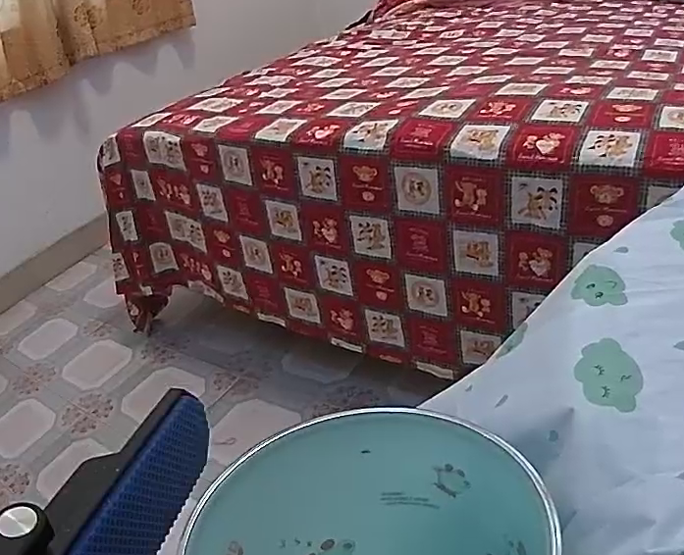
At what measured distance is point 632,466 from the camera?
304mm

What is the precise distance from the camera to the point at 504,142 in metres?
0.828

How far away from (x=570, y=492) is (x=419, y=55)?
1344mm

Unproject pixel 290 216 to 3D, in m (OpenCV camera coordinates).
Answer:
(-0.097, -0.114, 1.135)

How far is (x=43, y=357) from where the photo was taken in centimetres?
169.9

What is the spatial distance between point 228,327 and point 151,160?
536 millimetres

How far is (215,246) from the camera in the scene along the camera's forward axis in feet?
4.361

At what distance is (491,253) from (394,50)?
0.899 metres

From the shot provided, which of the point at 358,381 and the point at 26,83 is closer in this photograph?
the point at 358,381

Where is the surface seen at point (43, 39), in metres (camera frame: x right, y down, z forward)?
(-1.092, -0.797, 1.845)

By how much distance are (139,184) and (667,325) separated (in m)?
1.261

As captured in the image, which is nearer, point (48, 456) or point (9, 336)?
point (48, 456)

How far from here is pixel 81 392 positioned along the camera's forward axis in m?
1.519

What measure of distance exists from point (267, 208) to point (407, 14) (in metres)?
1.436

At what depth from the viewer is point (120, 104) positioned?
7.525 ft

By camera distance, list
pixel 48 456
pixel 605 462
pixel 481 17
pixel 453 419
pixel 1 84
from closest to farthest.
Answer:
pixel 605 462, pixel 453 419, pixel 48 456, pixel 1 84, pixel 481 17

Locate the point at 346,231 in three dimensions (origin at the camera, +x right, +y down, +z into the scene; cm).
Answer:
(0.8, -8.0, 107.0)

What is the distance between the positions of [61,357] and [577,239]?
1501mm

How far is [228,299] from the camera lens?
4.607ft

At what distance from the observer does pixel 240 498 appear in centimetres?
39.0

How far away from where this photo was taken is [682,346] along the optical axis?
1.240 feet

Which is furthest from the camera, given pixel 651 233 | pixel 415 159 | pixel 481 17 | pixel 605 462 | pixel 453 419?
pixel 481 17

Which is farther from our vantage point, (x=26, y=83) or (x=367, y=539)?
(x=26, y=83)
